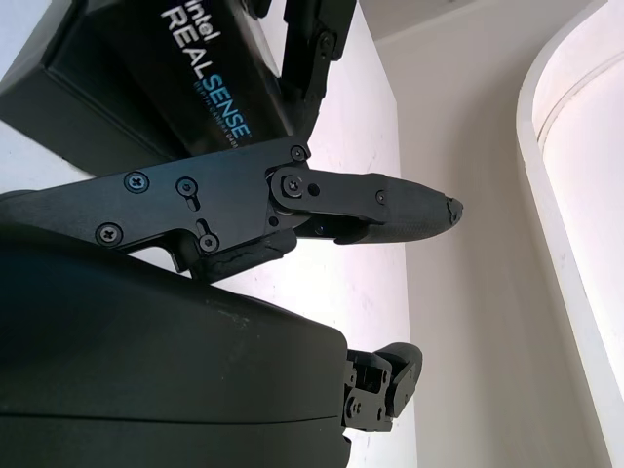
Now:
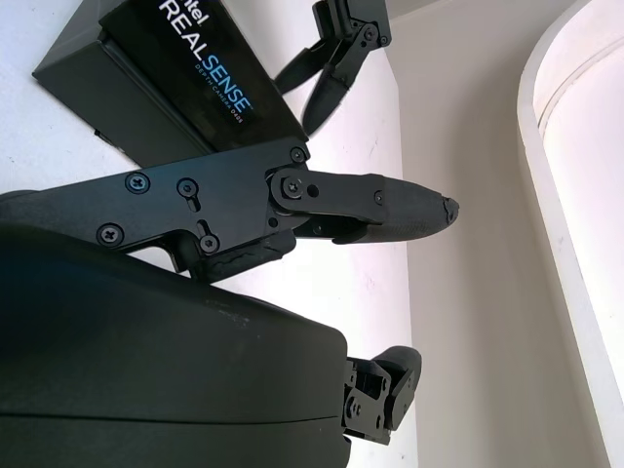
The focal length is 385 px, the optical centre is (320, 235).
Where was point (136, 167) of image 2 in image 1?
hidden
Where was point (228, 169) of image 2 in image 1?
on the gripper
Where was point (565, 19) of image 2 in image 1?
[562, 35]
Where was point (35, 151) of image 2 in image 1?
out of view
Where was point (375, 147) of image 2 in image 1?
[373, 163]
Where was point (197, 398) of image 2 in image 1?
on the gripper
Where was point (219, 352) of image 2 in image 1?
on the gripper
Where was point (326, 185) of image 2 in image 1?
on the gripper
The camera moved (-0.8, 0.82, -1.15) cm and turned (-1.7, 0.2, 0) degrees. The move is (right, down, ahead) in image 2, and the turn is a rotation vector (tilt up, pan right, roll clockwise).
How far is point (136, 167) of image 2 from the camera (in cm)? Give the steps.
Match in image 1: hidden, so can't triangulate
Depth ~ 18.5 cm
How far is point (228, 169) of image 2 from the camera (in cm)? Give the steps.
Match in image 1: it moves with the camera, so can't triangulate
Depth ~ 8.1 cm
